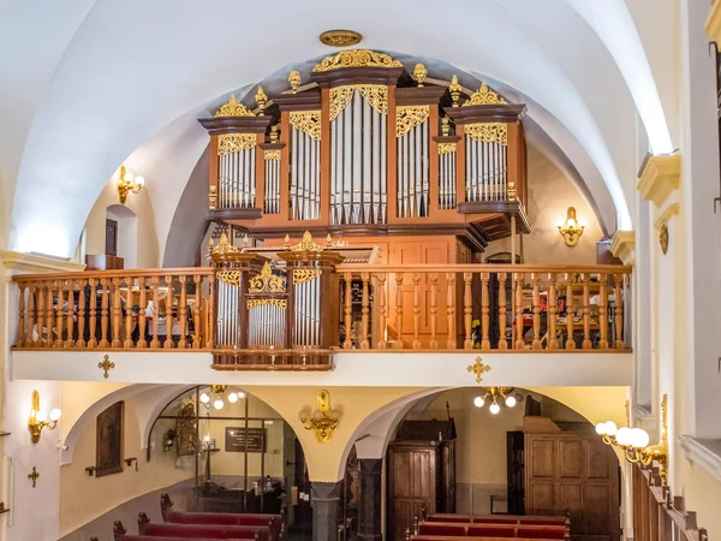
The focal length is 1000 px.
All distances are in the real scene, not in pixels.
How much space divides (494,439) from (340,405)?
18.7ft

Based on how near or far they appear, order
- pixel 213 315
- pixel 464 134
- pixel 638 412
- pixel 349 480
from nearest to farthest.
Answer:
pixel 638 412
pixel 213 315
pixel 464 134
pixel 349 480

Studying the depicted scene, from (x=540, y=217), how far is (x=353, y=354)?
6840mm

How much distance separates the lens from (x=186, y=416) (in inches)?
711

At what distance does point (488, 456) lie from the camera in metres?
18.5

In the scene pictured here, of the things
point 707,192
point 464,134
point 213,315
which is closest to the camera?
point 707,192

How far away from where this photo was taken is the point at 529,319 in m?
12.3

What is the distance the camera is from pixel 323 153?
13718 mm

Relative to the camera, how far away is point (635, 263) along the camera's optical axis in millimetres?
10069

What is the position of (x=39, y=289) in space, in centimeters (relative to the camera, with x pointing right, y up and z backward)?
(-386, -22, -1200)

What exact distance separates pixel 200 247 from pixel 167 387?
242cm

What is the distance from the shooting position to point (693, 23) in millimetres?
6024

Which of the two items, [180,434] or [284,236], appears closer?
[284,236]

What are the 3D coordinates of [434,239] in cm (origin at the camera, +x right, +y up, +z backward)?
(99, 41, -1342)

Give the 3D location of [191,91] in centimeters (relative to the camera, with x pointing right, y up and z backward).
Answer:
(-229, 242, -1357)

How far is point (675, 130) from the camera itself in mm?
6743

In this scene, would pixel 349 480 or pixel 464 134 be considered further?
pixel 349 480

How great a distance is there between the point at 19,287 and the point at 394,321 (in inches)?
182

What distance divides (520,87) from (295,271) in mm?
4410

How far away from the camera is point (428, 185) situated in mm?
13440

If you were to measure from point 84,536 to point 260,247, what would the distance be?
15.7 feet

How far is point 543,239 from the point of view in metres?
16.5
